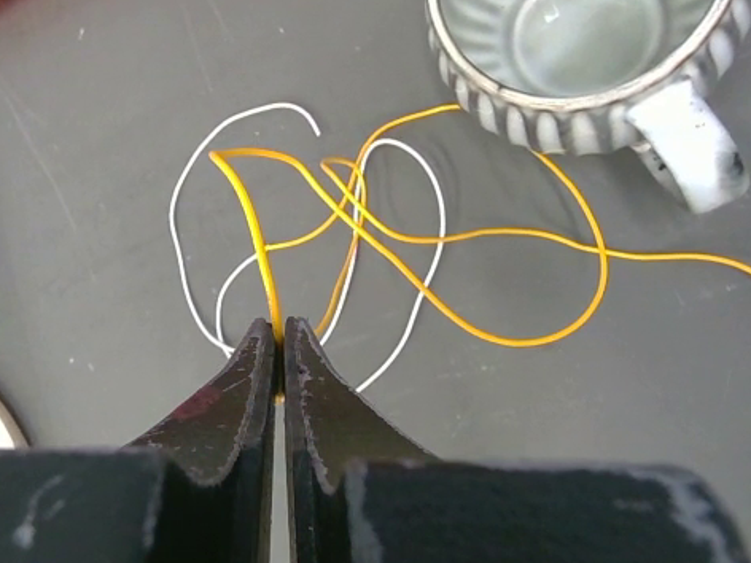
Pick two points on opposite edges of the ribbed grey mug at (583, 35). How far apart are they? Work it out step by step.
Actual size: about 8.8 cm
Endpoints: (430, 35), (743, 35)
Size in the image = 743 - 430 = 313 px
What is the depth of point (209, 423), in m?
0.084
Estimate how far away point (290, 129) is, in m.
0.308
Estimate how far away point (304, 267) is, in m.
0.303
